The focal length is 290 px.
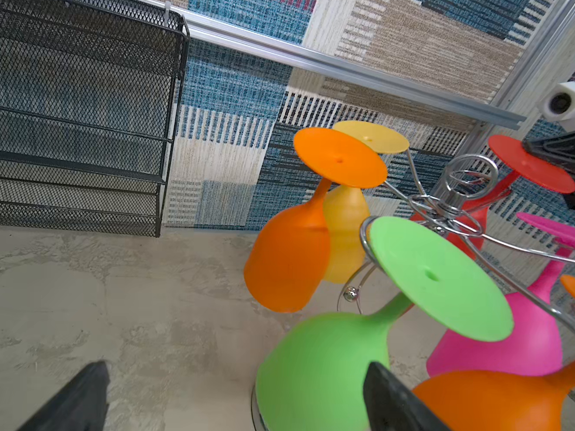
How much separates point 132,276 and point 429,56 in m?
0.733

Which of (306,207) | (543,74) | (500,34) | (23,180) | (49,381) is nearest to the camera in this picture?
(306,207)

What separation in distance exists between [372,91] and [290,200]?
290 mm

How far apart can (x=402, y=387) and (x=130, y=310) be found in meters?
0.452

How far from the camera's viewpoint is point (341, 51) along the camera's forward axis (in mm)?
594

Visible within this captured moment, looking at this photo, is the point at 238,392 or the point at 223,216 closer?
the point at 238,392

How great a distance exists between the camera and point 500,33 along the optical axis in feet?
2.374

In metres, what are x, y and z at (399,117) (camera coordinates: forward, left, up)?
(0.754, -0.256, 0.218)

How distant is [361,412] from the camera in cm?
20.7

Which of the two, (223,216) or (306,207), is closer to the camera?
(306,207)

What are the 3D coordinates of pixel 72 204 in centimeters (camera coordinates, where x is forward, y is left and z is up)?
(48.7, 40.5, 1.9)

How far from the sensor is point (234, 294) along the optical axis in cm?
54.1

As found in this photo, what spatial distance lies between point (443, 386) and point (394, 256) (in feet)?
0.447

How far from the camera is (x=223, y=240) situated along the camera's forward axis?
649mm

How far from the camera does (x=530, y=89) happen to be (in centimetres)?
79.5

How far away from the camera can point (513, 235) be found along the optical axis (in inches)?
32.02

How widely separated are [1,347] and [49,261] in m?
0.149

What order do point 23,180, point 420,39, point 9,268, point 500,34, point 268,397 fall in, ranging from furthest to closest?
point 500,34, point 420,39, point 23,180, point 9,268, point 268,397

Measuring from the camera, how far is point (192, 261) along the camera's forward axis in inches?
22.21

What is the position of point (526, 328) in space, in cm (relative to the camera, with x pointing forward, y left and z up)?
(30.8, -20.7, -9.3)

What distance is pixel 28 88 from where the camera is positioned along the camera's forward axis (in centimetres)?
39.8

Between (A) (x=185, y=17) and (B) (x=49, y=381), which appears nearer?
(B) (x=49, y=381)

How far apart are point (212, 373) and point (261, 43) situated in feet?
1.566
